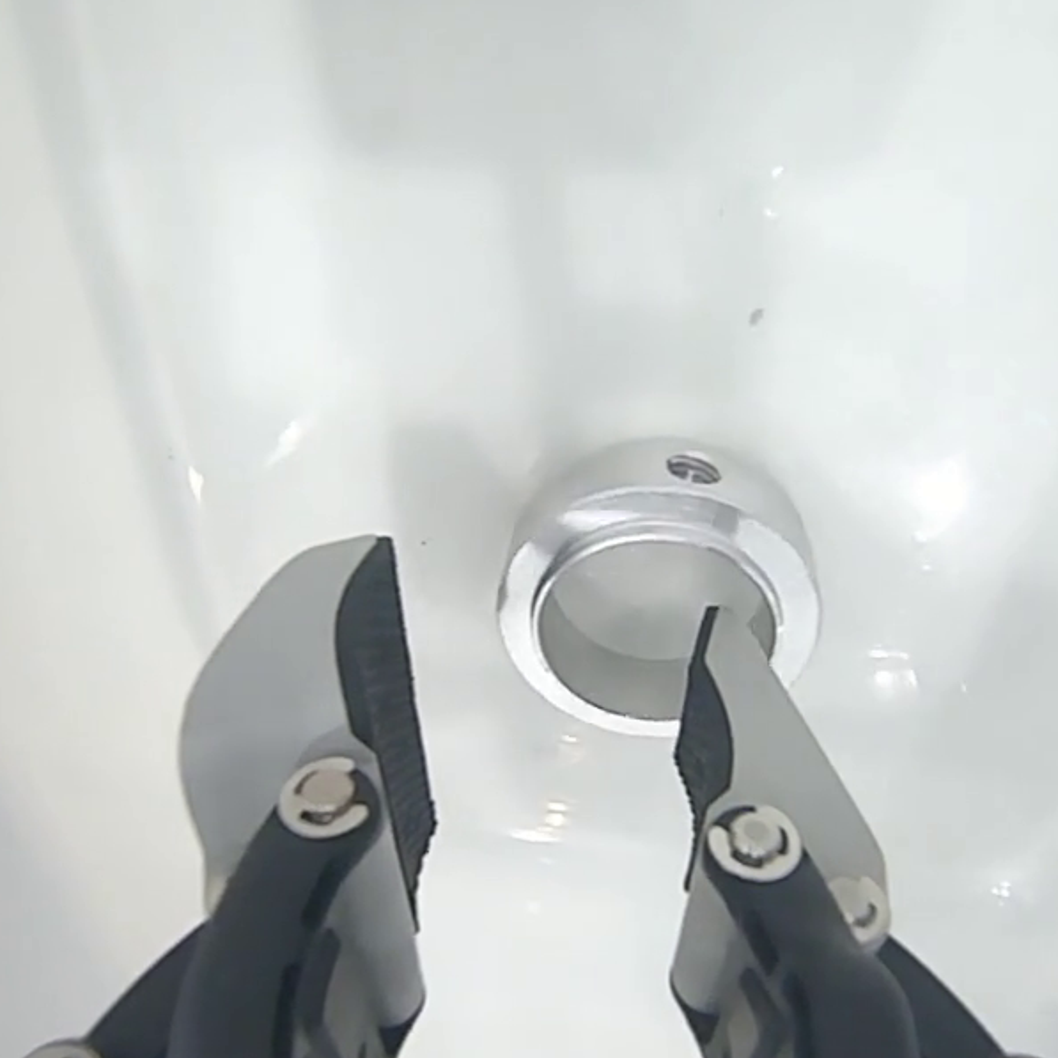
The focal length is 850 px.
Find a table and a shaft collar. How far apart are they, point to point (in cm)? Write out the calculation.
Table: pixel (676, 41), depth ~ 9.5 cm
Shaft collar: pixel (660, 580), depth ~ 13.9 cm
Difference across the image ~ 5.9 cm
Depth difference = 13.9 - 9.5 = 4.4 cm
Distance = sqrt(difference across the image**2 + depth difference**2) = sqrt(5.9**2 + 4.4**2) = 7.4 cm
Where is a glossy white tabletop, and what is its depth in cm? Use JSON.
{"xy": [945, 41], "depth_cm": 9.1}
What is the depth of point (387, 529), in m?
0.144
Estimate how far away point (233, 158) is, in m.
0.109
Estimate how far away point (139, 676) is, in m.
0.176
